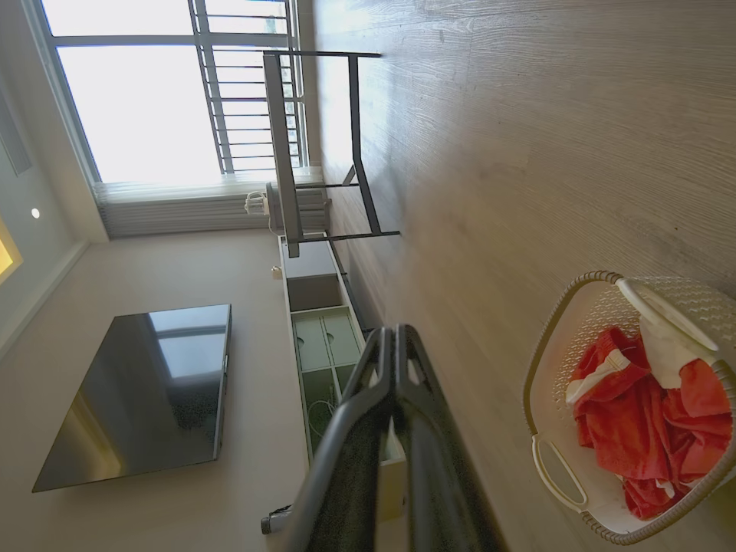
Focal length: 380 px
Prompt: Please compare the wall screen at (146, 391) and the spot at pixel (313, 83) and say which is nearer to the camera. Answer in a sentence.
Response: Of the wall screen at (146, 391) and the spot at pixel (313, 83), the one in front from the camera's view is the wall screen at (146, 391).

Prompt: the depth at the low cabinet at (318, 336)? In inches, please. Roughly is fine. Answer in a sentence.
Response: The distance between the lens and the low cabinet at (318, 336) is 73 inches.

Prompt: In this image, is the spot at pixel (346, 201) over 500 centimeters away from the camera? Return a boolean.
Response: false

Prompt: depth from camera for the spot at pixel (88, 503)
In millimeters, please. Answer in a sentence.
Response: The estimated depth of the spot at pixel (88, 503) from the camera is 1607 millimeters.

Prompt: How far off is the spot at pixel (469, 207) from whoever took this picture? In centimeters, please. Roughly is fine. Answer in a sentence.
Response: In camera coordinates, the spot at pixel (469, 207) has a depth of 100 centimeters.

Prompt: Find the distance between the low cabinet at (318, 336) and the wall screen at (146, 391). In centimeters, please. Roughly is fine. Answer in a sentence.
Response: The actual distance between the low cabinet at (318, 336) and the wall screen at (146, 391) is close to 93 centimeters.

